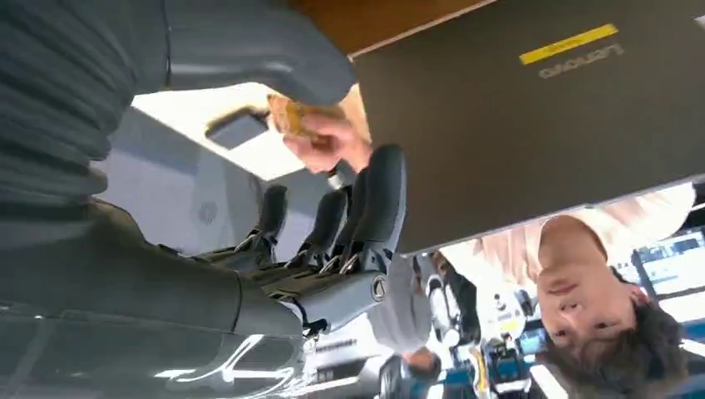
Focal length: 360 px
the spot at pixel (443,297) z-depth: 221cm
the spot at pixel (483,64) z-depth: 33cm
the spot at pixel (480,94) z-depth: 31cm
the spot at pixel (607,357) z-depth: 56cm
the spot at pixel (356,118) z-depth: 56cm
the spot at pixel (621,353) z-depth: 56cm
